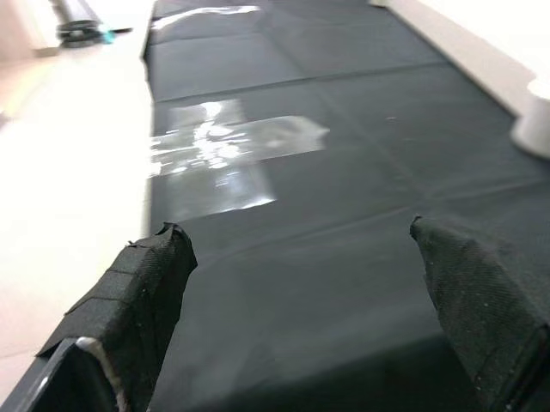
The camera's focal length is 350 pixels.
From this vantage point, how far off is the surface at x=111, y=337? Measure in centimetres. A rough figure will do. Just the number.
6
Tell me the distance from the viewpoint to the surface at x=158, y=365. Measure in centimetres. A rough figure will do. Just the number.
8
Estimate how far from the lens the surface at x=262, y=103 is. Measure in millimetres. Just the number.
325
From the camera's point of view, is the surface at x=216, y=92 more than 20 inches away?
no
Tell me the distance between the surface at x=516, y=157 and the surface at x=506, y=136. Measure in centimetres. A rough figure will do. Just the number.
3
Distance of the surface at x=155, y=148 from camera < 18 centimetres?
no
